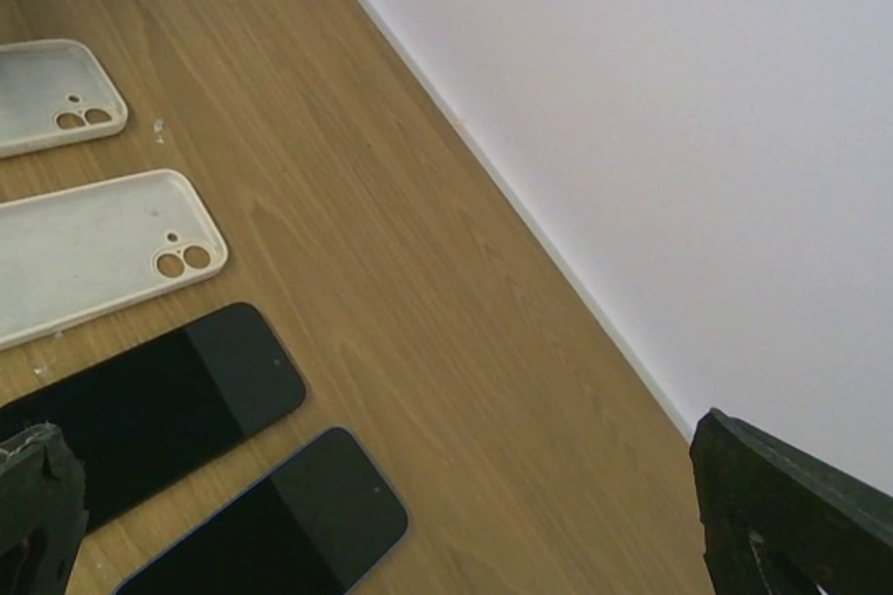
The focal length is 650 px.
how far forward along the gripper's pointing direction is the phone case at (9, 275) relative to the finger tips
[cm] 21.5cm
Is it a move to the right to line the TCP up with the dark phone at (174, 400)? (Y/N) N
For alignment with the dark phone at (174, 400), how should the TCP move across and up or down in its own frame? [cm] left: 10.8cm, down: 15.0cm
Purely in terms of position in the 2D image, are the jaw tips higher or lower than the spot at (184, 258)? lower
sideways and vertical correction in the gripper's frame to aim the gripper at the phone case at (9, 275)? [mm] left: 193mm, down: 91mm
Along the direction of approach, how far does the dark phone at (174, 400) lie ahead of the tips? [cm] 18.9cm
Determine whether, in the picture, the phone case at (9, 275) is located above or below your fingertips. above
